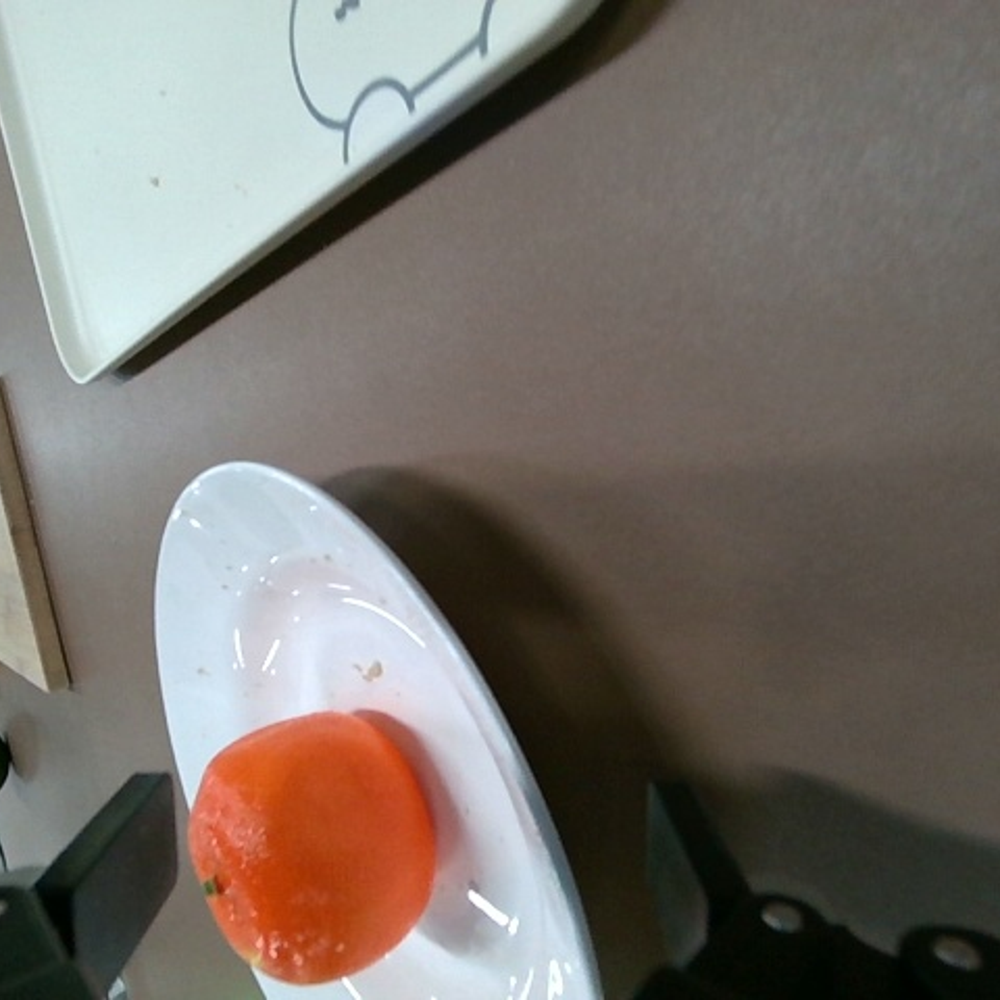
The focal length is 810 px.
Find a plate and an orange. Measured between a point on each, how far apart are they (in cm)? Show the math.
Plate: at (288, 613), depth ≈ 27.1 cm
Orange: at (311, 832), depth ≈ 21.2 cm
Difference across the image ≈ 5.4 cm
Depth difference = 27.1 - 21.2 = 5.9 cm
Distance = √(difference across the image² + depth difference²) = √(5.4² + 5.9²) = 8.0 cm
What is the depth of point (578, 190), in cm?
16.0
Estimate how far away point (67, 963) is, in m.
0.089
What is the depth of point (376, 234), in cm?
21.1
